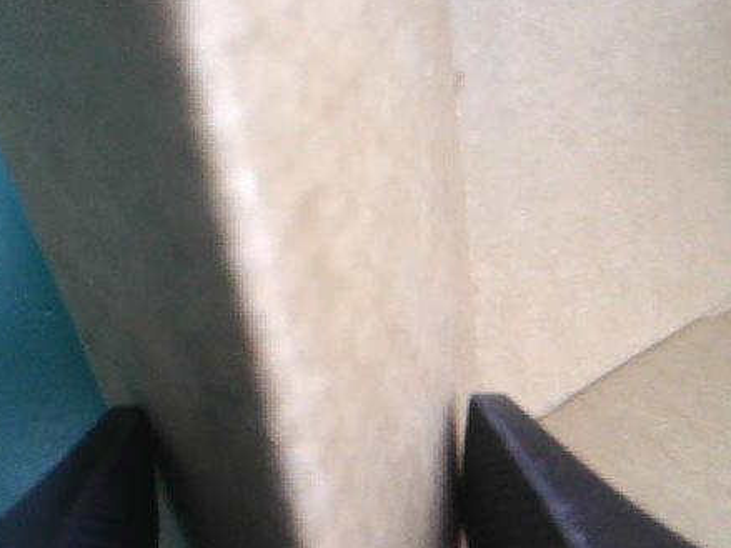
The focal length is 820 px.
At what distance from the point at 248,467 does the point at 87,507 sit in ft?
0.06

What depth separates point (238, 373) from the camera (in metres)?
0.08

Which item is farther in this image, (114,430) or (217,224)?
(114,430)

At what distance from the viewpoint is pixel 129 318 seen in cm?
9.6

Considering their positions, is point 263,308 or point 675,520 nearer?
point 263,308

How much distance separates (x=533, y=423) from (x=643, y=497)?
105mm

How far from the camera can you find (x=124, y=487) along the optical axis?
99 mm

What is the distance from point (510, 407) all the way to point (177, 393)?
4.6 cm

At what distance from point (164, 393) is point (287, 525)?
2.4cm

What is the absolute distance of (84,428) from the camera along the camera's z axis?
249mm

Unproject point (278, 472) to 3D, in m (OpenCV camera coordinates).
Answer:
(-0.008, 0.019, 0.081)

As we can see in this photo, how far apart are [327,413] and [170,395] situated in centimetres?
2.4

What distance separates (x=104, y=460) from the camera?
97mm

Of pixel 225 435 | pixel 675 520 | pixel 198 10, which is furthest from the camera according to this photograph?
pixel 675 520

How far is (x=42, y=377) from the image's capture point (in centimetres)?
24.4

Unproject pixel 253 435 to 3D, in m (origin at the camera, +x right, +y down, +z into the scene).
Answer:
(-0.011, 0.016, 0.080)

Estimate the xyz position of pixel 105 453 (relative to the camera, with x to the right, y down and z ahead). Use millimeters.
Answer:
(-31, 22, 98)

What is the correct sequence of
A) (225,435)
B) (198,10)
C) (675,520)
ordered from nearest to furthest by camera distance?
(198,10), (225,435), (675,520)

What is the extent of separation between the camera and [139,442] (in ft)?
0.35

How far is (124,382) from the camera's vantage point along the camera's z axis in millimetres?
111

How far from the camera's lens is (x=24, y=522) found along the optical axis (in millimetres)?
84

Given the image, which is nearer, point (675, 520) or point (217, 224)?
point (217, 224)

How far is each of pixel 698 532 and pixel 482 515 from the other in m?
0.11
